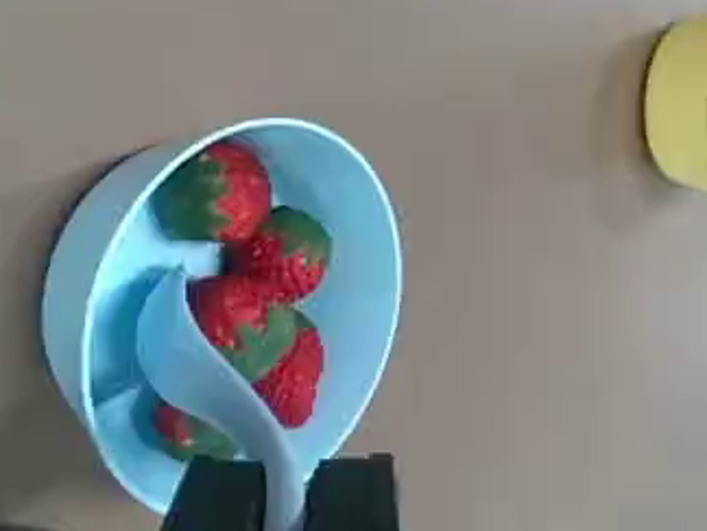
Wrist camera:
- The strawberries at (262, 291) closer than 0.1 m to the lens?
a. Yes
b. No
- b
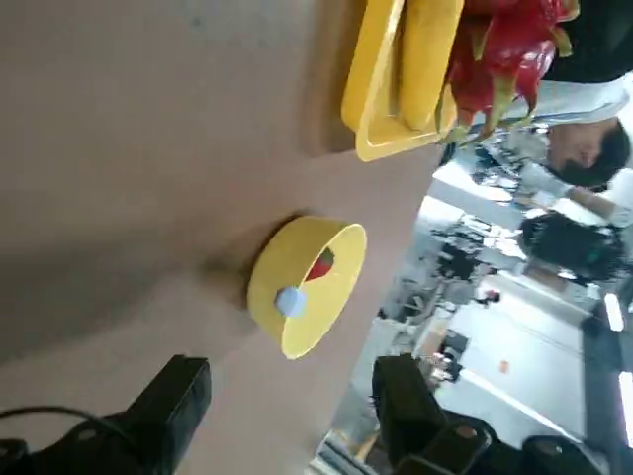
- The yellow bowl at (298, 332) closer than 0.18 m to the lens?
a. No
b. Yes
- a
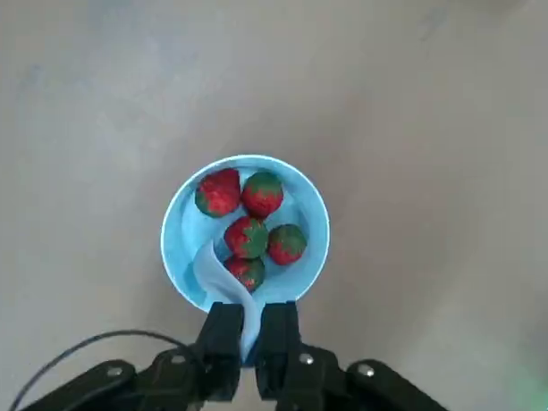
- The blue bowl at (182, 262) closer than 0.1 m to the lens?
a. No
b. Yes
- a
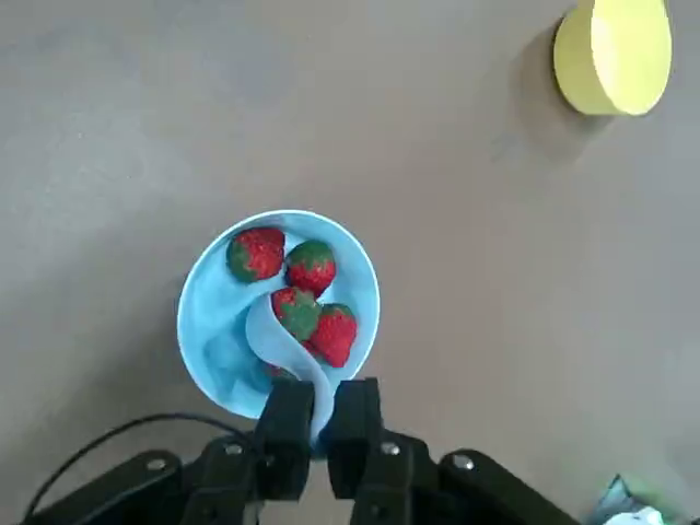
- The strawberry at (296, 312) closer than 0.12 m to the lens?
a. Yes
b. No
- b
